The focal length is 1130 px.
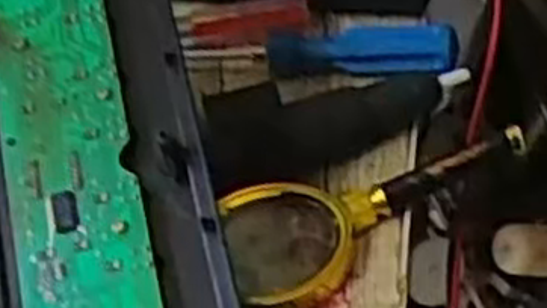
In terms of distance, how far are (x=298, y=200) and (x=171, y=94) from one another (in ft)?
0.240

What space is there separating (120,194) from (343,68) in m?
0.166

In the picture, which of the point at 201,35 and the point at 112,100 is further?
the point at 201,35

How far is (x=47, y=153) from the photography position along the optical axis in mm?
435

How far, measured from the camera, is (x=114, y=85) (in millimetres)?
450

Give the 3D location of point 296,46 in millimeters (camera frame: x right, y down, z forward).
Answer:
(11, -52, 551)

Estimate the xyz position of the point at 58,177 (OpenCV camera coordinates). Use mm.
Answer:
(-79, 9, 429)

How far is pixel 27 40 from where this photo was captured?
46.4 centimetres

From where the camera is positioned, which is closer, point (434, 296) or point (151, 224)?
point (151, 224)

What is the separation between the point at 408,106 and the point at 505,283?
1.140 ft

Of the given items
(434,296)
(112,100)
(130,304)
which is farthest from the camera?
(434,296)

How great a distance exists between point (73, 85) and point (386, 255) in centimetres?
14.1

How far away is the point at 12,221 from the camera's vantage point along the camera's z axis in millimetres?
426

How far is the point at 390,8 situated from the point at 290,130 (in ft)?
0.364

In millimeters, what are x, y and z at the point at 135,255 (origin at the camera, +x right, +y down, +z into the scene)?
(-49, 37, 413)

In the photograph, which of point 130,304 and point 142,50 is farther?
point 142,50

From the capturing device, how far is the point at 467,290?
0.806 meters

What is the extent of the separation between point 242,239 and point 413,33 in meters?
0.140

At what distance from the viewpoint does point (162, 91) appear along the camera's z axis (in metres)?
0.448

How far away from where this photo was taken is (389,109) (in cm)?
50.6

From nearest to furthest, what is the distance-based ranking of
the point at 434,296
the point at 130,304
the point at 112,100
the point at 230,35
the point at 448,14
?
the point at 130,304, the point at 112,100, the point at 230,35, the point at 434,296, the point at 448,14

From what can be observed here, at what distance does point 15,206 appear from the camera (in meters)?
0.428

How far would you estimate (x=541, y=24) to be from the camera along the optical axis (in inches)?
37.93
